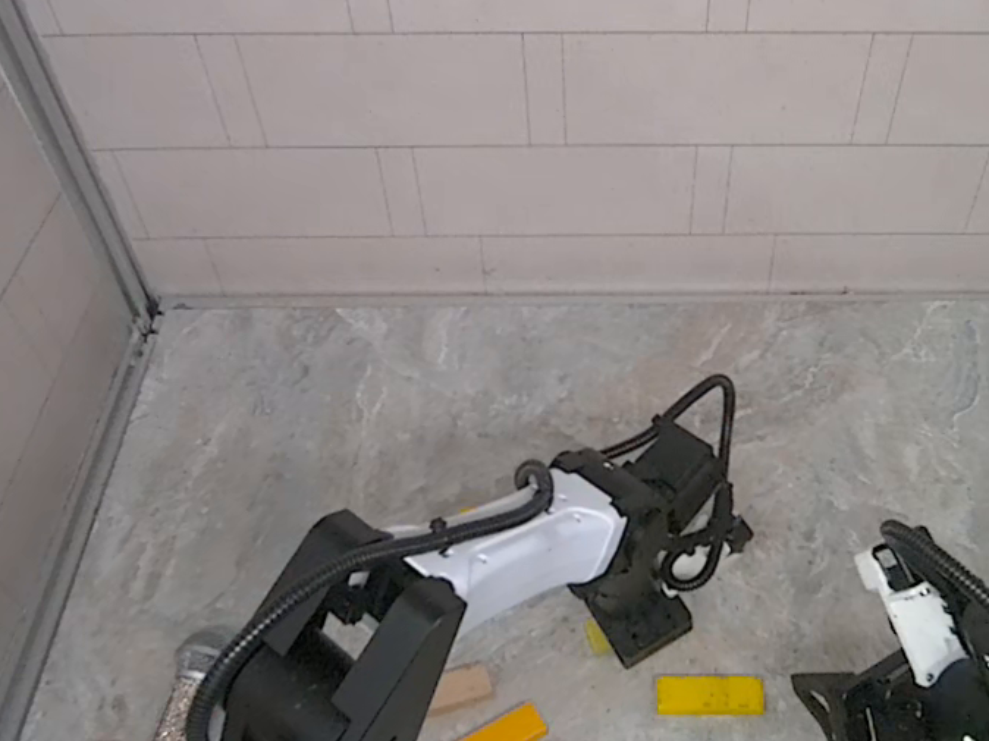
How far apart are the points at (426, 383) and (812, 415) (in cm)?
40.9
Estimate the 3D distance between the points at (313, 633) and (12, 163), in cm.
72.3
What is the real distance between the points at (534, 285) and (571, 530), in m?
0.64
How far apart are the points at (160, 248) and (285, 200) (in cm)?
16.4
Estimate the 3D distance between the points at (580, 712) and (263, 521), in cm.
36.6
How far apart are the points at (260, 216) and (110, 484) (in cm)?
31.5
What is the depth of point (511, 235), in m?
1.20
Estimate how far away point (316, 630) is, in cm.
57.2
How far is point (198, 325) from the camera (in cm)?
121.1
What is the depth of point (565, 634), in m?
0.96
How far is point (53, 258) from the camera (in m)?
1.08
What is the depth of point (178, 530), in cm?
103.3
